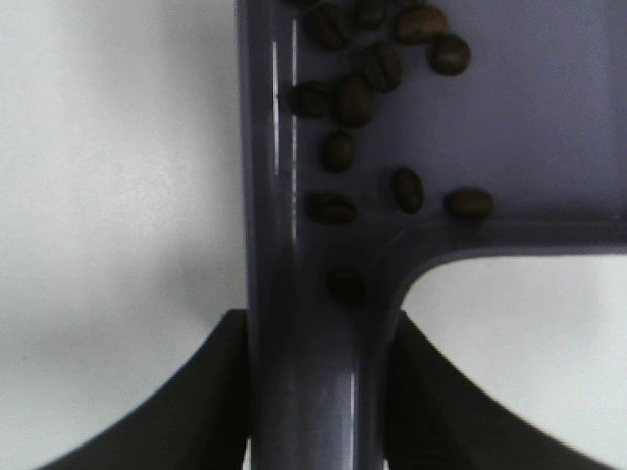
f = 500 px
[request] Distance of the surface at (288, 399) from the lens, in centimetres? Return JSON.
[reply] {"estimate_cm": 13.3}
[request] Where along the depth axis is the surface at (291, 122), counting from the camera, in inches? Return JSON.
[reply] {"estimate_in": 4.8}
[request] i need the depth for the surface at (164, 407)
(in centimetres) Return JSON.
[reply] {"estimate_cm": 7.8}
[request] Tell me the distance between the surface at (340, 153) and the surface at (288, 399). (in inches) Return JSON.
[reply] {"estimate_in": 2.5}
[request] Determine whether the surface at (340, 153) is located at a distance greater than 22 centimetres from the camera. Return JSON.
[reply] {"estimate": false}
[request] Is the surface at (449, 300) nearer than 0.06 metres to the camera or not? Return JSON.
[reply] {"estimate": false}
